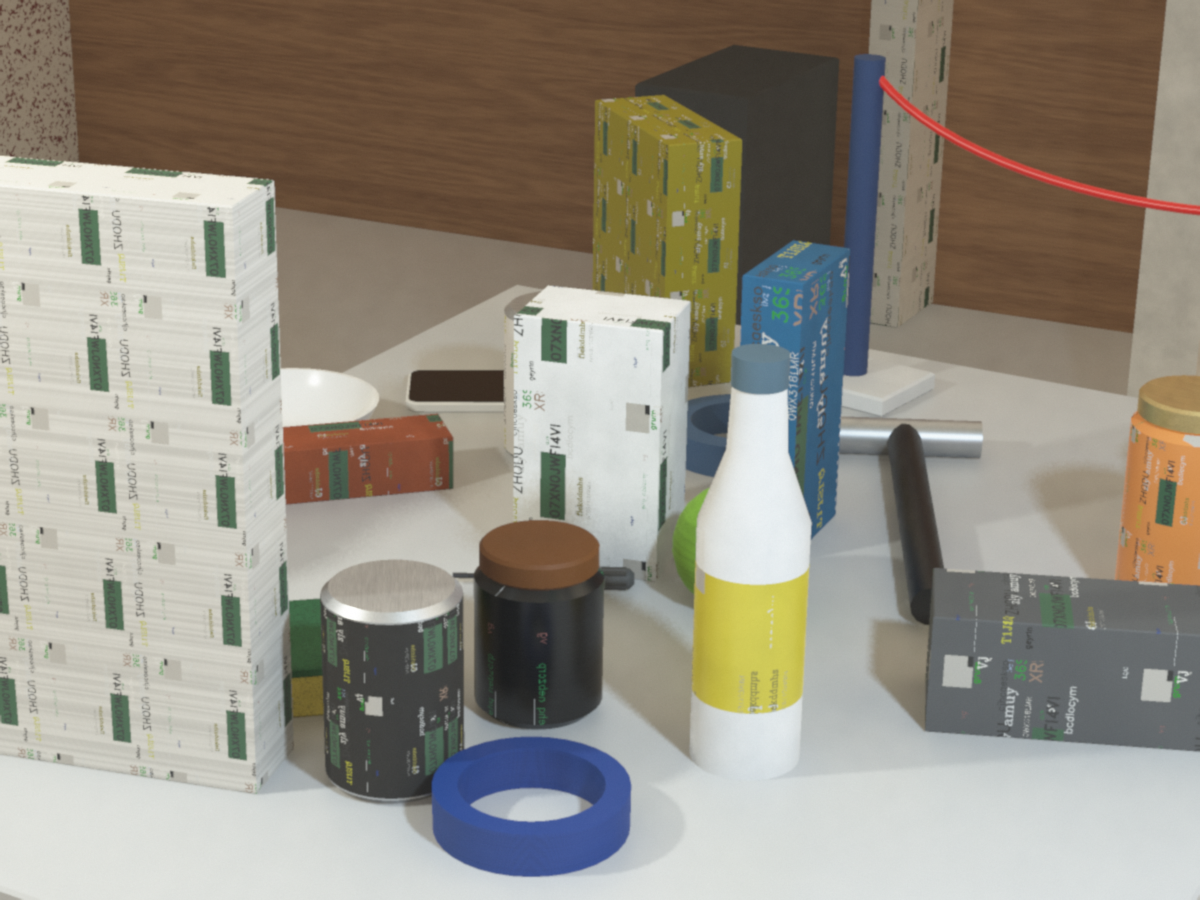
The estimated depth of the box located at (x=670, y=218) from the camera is 1.80 metres.
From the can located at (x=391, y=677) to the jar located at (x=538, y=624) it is 0.11 metres.
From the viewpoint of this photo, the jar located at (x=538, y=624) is 1.31 metres away.
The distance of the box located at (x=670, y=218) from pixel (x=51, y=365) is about 0.70 metres.
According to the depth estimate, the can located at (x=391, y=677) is 1.23 metres from the camera.
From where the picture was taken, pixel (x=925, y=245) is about 4.45 metres away.
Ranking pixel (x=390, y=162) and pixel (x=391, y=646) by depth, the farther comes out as pixel (x=390, y=162).
